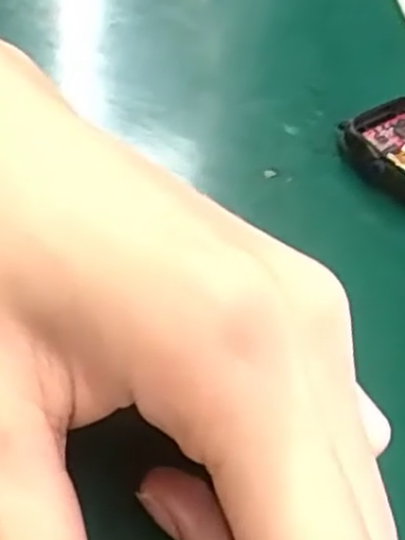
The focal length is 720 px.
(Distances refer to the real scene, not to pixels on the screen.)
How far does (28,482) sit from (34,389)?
0.02 m

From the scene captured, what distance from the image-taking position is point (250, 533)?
0.363 feet

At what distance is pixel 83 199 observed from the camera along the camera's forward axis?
0.12m

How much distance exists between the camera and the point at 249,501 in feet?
0.36

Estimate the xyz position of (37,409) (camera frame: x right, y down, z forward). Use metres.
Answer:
(-0.029, 0.025, 0.123)

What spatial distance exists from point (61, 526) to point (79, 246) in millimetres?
47

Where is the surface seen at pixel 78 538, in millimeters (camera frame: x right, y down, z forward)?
(-21, 46, 118)

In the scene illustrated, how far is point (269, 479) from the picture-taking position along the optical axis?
0.11 m

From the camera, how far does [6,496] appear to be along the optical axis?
4.58 inches

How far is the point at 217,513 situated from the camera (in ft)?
0.49

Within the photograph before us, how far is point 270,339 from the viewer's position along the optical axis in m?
0.11

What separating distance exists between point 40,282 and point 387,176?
0.16 meters

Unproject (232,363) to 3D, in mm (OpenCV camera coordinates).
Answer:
(4, 14, 106)

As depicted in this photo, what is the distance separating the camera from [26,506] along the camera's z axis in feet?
0.38

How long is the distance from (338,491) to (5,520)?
0.178ft

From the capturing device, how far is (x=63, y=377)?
0.12m
